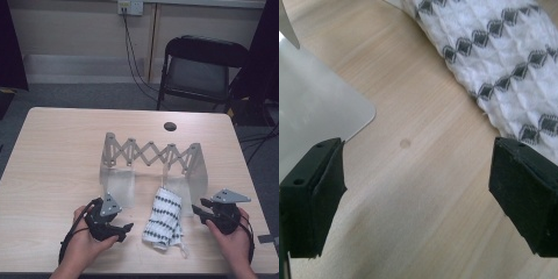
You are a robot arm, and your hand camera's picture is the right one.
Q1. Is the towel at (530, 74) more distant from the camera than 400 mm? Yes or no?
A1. No.

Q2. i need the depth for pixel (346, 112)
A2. 158 mm.

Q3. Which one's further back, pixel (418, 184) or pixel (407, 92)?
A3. Pixel (407, 92).

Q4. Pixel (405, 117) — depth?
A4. 161 mm.

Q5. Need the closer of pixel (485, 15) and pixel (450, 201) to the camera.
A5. Pixel (450, 201).

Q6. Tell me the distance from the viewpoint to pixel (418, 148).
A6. 152 mm.

